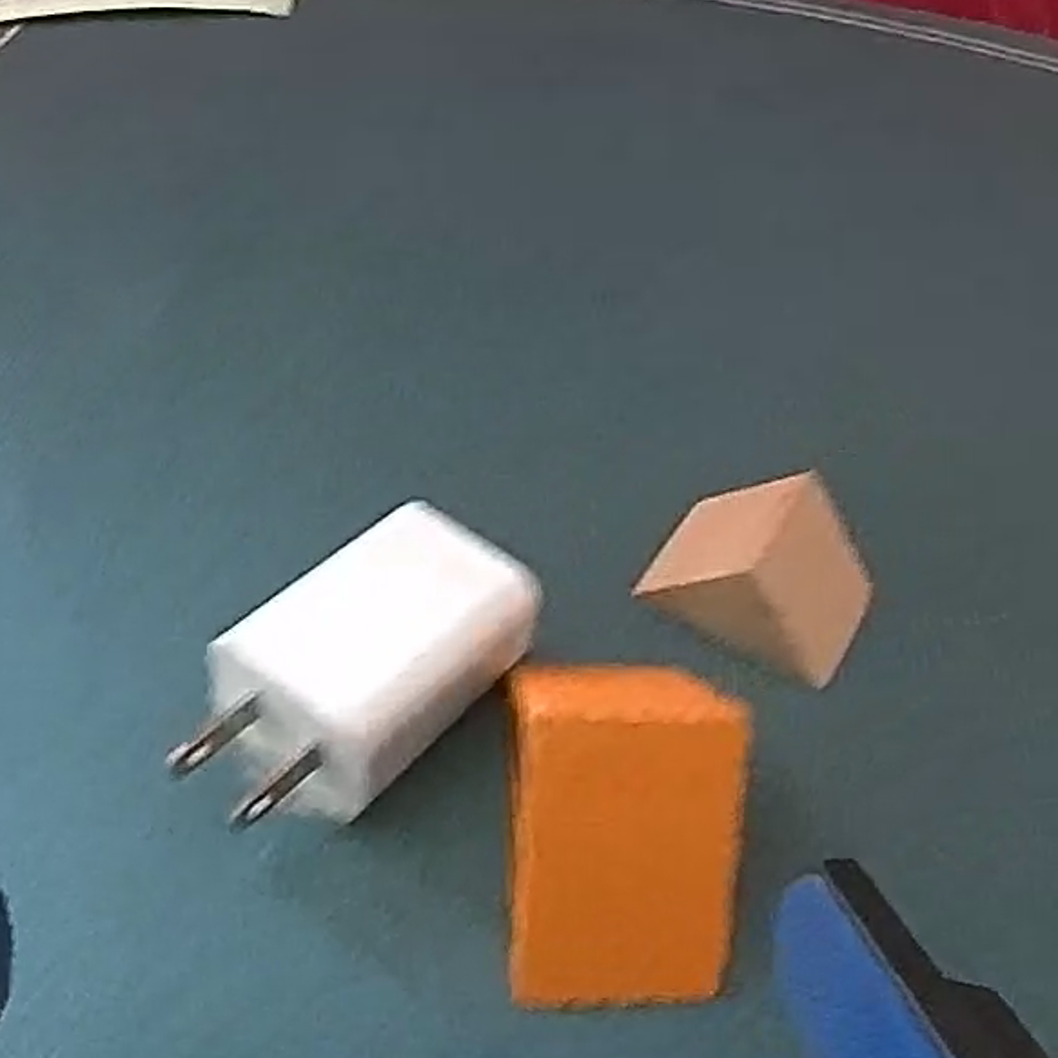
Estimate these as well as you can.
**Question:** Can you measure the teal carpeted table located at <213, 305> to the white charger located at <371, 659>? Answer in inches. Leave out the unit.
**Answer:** 5.2

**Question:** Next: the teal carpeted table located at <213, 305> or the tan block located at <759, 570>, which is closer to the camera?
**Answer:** tan block

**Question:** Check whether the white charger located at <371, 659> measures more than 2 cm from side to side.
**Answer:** yes

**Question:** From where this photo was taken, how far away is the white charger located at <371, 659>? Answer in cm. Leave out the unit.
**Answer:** 15.9

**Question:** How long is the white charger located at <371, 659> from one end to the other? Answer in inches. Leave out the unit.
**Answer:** 2.0

